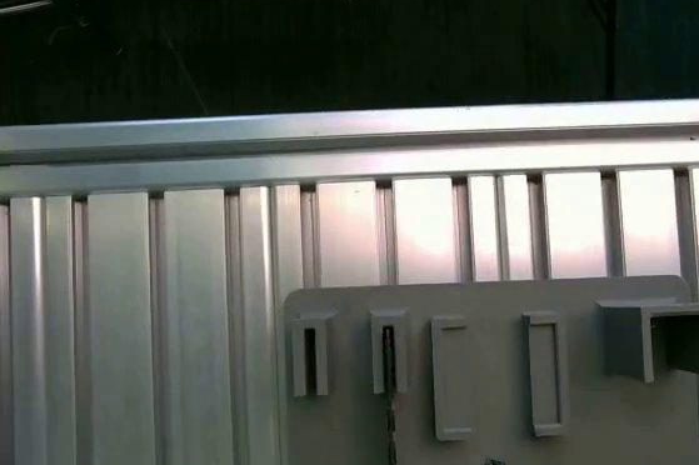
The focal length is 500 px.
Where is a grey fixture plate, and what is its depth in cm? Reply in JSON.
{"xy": [504, 375], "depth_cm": 24.7}
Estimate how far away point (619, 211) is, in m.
0.261
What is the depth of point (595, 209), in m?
0.261
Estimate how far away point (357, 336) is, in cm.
24.6
